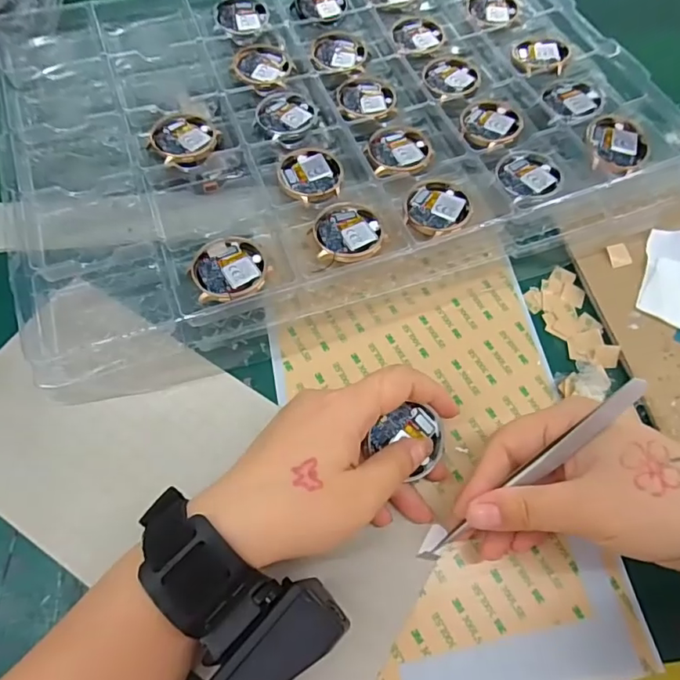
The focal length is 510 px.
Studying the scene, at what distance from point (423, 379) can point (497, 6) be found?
363 millimetres

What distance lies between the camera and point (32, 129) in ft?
1.186

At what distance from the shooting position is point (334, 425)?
228 mm

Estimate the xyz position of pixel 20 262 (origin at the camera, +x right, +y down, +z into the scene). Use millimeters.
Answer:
(-185, -45, 294)

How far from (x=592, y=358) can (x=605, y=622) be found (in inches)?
5.78

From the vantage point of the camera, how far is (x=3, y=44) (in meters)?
0.382

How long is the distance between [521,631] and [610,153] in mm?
307

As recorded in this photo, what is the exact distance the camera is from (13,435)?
0.289m

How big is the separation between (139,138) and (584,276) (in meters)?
0.323

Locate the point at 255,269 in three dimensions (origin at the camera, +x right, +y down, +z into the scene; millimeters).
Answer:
(-51, -42, 304)

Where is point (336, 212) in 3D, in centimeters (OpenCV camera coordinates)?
(-0.2, -8.3, 33.0)

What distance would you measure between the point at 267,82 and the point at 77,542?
1.110 feet

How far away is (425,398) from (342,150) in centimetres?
19.7

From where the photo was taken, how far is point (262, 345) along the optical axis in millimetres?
319

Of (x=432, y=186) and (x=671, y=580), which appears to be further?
(x=432, y=186)

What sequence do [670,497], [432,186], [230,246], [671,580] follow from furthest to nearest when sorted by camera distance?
[432,186] → [230,246] → [671,580] → [670,497]

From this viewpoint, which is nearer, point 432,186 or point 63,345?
point 63,345

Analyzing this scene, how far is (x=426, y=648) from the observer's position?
0.254 m

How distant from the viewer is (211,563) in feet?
0.666

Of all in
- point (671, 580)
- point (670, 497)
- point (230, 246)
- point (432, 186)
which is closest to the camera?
point (670, 497)

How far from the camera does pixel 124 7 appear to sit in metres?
0.404

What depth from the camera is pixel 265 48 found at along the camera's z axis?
406 mm

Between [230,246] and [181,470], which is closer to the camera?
[181,470]
